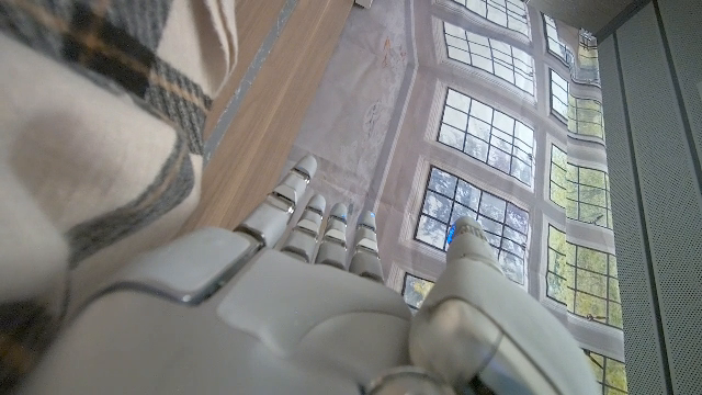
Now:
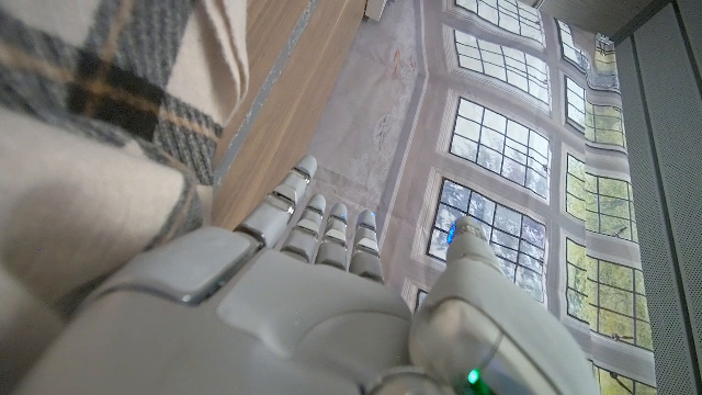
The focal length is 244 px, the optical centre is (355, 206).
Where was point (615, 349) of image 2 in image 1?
[589, 328]
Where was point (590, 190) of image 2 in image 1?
[571, 179]
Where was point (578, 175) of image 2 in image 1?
[561, 164]
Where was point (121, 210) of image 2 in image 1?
[118, 150]
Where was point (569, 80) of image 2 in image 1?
[554, 73]
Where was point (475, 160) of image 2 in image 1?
[462, 149]
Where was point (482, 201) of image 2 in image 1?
[468, 188]
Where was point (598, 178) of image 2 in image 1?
[578, 168]
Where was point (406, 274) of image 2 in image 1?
[393, 258]
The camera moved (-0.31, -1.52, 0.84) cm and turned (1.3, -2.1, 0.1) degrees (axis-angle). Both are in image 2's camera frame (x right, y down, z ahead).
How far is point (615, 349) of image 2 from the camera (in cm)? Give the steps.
Same point in image 1: (589, 328)
Lens distortion: small, but non-square pixels can throw off triangulation
Estimated depth ~ 55.0 cm
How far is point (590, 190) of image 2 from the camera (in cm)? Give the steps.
Same point in image 1: (571, 179)
Lens distortion: small
With the camera's turn undone = (571, 179) rotated by (-1.3, 2.1, -0.1) degrees = (587, 183)
Disparity in y = 183 - 190 = -7 px, too small to triangulate
Estimated depth ~ 67.6 cm
